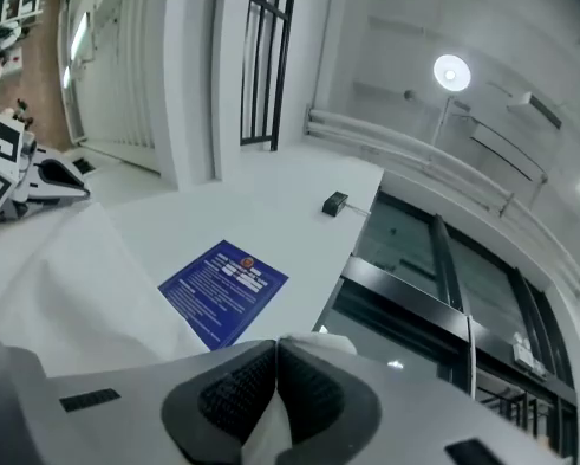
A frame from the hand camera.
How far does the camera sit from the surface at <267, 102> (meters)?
Estimated at 1.597 meters.
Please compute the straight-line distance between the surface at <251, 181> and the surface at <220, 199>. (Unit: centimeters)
Roughly 32.3 centimeters.
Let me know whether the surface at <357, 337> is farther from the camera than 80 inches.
No.
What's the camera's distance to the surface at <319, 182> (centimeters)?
Close to 134.7 centimeters.
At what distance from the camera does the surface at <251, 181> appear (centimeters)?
Somewhere near 119.4 centimeters.
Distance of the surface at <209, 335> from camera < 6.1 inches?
No.
